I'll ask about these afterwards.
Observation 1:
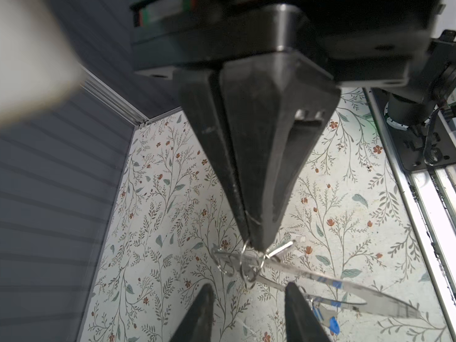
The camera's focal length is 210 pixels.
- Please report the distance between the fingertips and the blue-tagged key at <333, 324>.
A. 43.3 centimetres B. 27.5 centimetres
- B
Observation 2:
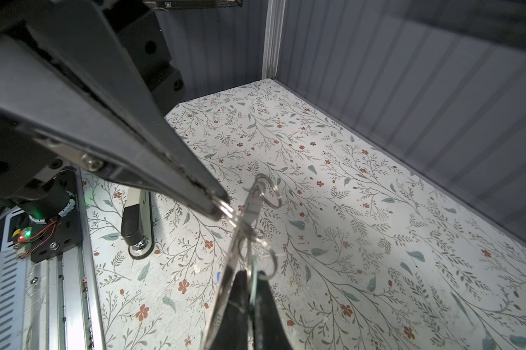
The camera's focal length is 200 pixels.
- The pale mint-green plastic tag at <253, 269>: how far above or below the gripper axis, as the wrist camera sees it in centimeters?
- 1.0 centimetres up.
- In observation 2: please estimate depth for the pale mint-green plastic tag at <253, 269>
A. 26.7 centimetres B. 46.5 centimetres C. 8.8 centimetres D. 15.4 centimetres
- C
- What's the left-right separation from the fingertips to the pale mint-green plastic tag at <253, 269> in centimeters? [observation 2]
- 0.2 centimetres right.
